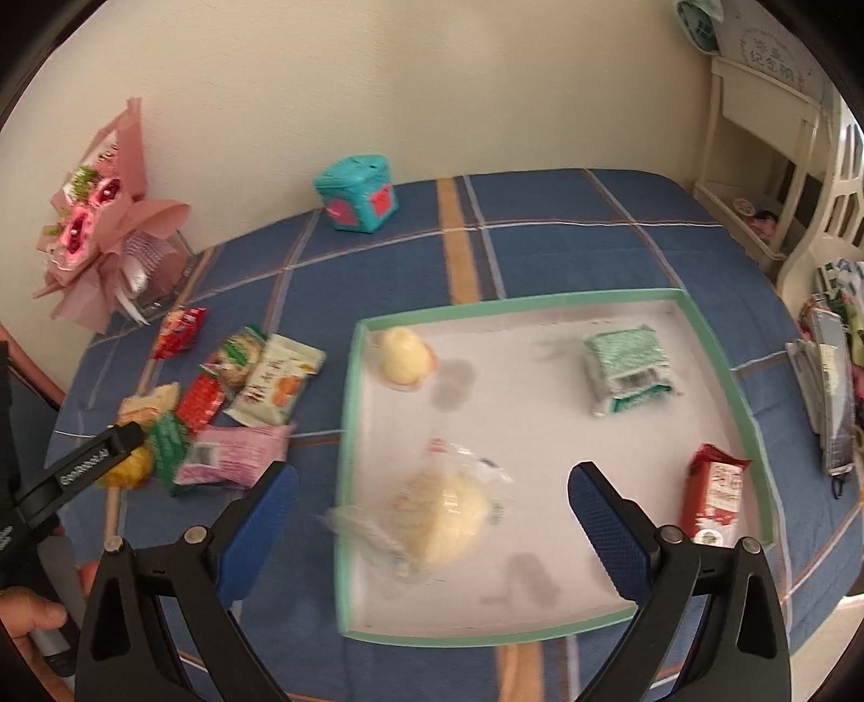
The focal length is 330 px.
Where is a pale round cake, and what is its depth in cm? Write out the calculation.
Location: (403, 357)
Edge pixels: (407, 328), (407, 387)
Apparent size = 387 - 328 = 59 px
Real size ≈ 4.7 cm
Distance = focal length × real size / apparent size = 330 × 4.7 / 59 = 26.3 cm
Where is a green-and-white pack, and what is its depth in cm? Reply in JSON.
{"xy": [629, 368], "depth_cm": 20.6}
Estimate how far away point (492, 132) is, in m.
0.397
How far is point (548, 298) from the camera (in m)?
0.253
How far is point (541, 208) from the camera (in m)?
0.373
